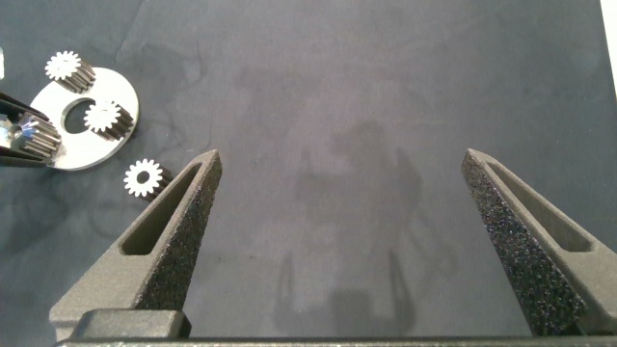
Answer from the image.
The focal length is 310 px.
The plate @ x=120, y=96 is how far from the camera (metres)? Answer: about 0.387 m
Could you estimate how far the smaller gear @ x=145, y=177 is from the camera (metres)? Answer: about 0.339 m
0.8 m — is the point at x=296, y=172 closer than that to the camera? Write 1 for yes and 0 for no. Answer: 1
